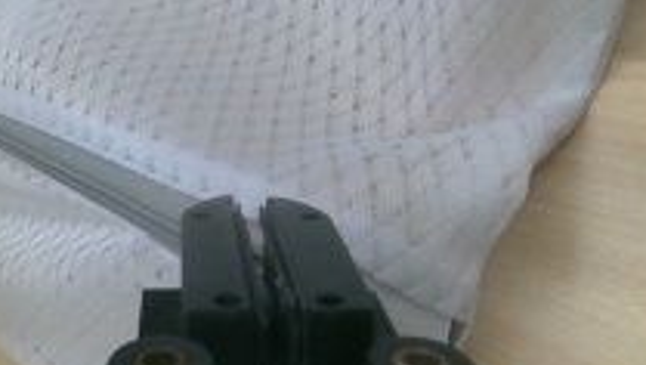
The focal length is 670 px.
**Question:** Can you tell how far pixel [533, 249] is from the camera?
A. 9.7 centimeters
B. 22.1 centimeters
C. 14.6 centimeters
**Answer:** C.

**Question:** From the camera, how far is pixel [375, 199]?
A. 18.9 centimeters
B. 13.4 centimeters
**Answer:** B.

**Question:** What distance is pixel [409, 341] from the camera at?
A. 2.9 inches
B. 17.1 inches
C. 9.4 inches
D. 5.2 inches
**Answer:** A.

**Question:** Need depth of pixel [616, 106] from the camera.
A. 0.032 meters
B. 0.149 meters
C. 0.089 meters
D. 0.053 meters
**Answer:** B.

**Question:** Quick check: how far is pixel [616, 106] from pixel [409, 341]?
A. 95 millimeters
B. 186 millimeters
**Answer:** A.

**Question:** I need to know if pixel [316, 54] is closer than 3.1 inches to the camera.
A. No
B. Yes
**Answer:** A.

